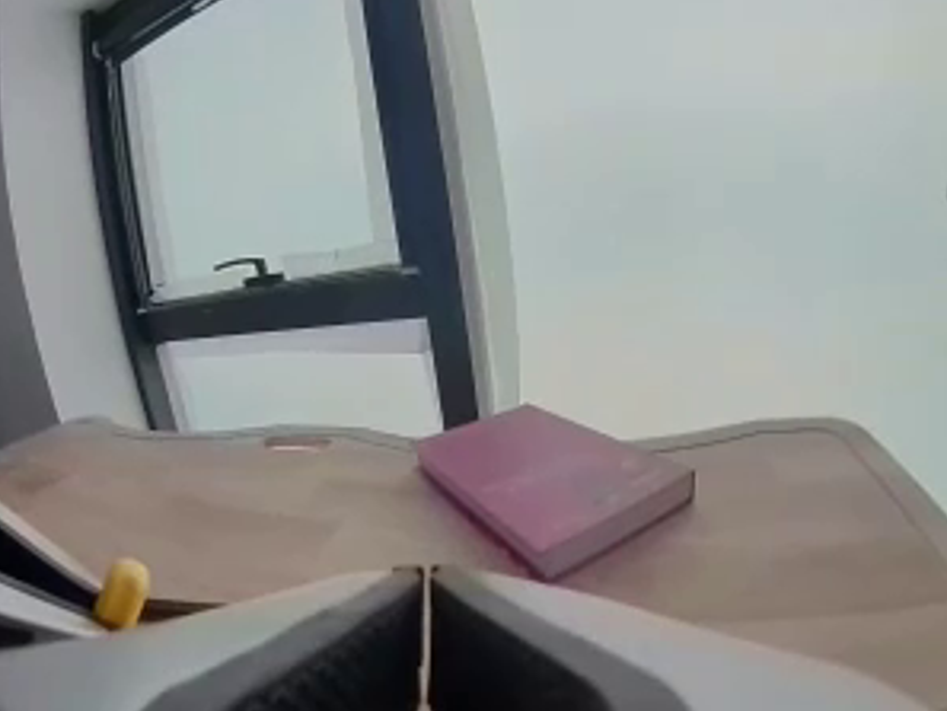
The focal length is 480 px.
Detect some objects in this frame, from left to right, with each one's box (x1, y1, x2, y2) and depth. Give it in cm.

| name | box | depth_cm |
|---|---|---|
| yellow object | [96, 558, 150, 631] | 15.9 |
| purple book | [418, 405, 695, 580] | 37.2 |

